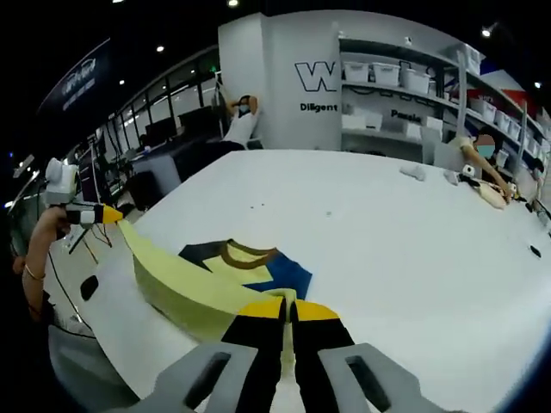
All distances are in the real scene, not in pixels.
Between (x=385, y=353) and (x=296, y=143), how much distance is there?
271.6cm

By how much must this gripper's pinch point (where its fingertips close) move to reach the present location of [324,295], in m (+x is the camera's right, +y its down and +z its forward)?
(0.058, 0.088, 0.171)

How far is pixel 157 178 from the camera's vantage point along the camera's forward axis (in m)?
1.970

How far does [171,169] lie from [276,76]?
1920mm

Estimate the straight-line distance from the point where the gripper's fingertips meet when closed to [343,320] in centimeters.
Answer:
19.3

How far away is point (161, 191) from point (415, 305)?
2.744 m

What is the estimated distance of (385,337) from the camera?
21.2 centimetres

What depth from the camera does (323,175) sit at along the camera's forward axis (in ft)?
2.276

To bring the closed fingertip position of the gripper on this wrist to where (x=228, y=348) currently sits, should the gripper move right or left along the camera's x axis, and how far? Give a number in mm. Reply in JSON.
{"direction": "left", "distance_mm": 34}

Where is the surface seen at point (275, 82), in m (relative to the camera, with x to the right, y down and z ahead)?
(-0.152, -1.916, 2.100)

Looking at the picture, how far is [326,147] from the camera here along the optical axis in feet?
8.197

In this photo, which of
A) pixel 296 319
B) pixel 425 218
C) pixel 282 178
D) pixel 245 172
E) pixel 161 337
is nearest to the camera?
pixel 296 319

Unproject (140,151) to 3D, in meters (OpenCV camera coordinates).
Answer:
(-2.370, -1.041, 2.139)

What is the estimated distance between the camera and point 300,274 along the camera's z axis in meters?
0.332

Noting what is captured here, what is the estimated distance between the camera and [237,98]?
206.1 cm

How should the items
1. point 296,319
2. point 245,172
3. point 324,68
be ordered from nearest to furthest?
point 296,319 → point 245,172 → point 324,68

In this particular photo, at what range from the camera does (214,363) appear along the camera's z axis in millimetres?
47

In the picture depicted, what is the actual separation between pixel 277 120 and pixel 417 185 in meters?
2.346

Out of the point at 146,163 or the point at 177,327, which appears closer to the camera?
the point at 177,327

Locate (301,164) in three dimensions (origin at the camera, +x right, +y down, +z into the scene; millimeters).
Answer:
(73, -230, 802)

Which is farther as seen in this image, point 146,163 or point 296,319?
point 146,163

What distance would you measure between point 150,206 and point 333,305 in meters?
2.754

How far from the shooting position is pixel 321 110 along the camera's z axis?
2209 mm

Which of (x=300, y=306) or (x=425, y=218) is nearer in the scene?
(x=300, y=306)

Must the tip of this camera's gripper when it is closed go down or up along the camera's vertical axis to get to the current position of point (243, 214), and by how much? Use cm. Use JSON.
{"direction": "up", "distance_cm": 5.7}

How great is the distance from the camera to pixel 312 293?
0.305 m

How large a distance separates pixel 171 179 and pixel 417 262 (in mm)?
2436
